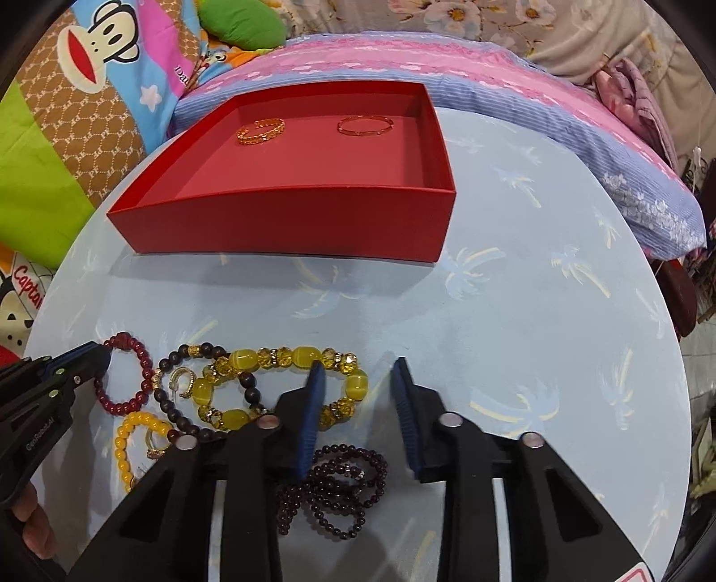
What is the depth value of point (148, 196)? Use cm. 18.0
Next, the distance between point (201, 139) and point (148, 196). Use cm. 9.9
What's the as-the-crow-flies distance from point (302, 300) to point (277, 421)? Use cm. 8.3
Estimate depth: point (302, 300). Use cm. 15.0
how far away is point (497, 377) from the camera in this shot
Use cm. 12.1
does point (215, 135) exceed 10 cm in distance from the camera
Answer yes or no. Yes
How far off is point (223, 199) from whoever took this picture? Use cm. 12.7
